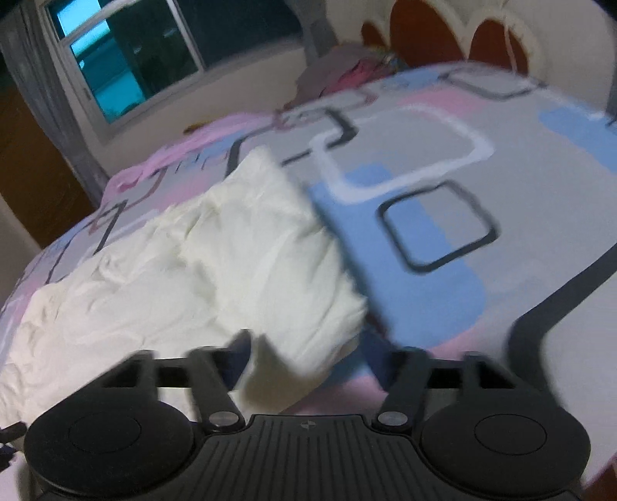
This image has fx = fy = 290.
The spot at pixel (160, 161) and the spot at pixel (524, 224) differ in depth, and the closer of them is the spot at pixel (524, 224).
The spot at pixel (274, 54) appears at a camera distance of 62 inches.
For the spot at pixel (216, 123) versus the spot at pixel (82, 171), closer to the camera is the spot at pixel (216, 123).
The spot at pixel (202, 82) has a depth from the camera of 62 inches.
